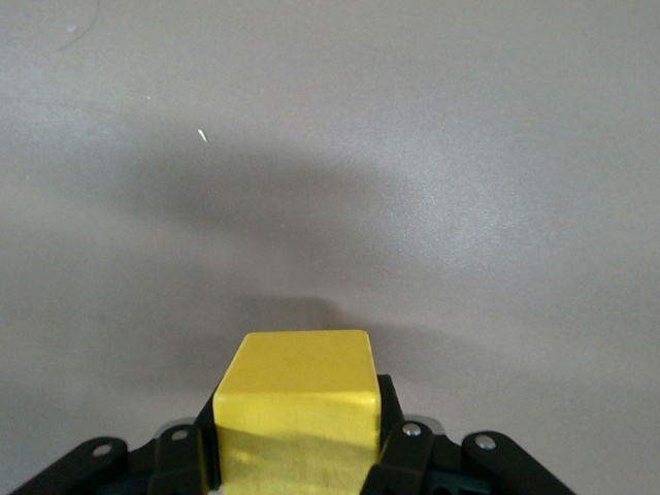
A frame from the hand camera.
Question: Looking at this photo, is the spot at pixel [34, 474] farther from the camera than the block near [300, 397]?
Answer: yep

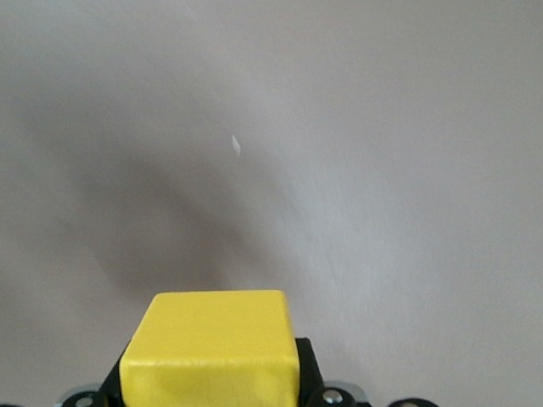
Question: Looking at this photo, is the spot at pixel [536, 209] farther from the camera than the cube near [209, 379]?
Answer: yep

